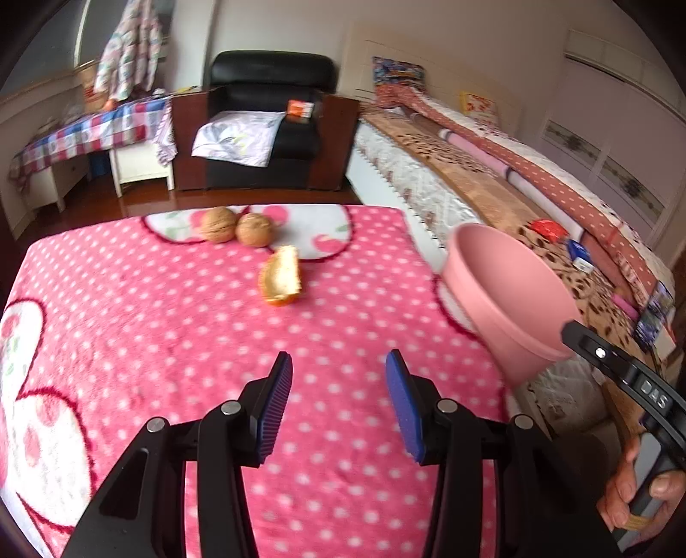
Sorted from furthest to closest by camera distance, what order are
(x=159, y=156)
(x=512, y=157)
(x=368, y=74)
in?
1. (x=368, y=74)
2. (x=159, y=156)
3. (x=512, y=157)

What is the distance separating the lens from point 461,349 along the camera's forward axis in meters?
0.208

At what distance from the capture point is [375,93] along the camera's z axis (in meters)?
1.381

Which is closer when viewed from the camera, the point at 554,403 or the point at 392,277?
the point at 392,277

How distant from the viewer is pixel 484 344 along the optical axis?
0.213 m

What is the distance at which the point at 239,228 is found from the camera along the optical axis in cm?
23.1

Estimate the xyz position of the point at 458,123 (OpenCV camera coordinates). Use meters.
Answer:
(0.487, -0.693, 0.854)

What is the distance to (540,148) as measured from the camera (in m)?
1.989

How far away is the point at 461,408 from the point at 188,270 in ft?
0.754

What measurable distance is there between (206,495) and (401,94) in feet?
5.467

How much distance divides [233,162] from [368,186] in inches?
26.29

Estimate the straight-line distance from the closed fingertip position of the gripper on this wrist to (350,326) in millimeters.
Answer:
82

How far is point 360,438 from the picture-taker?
0.151 meters

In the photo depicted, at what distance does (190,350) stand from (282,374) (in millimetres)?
105

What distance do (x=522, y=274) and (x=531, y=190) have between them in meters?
0.474

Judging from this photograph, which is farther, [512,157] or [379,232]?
[512,157]

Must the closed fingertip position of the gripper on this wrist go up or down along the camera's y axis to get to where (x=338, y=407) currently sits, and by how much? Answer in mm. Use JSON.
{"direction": "down", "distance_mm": 42}

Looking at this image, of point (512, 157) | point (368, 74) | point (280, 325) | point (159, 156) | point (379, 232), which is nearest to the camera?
point (280, 325)

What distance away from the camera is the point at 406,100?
44.93 inches

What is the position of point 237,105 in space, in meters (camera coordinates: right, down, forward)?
(-0.604, -1.083, 1.177)

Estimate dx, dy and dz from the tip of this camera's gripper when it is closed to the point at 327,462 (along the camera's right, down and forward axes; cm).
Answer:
(-0.8, 6.9, 0.6)

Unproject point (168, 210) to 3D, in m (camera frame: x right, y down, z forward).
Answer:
(-0.849, -0.398, 1.054)

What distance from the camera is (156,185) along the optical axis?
3.875 ft

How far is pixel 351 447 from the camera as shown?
14.6cm

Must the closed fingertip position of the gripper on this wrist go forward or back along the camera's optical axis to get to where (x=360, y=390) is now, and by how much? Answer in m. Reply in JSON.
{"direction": "forward", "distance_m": 0.044}

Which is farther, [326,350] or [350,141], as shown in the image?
[350,141]

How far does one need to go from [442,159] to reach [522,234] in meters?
0.371
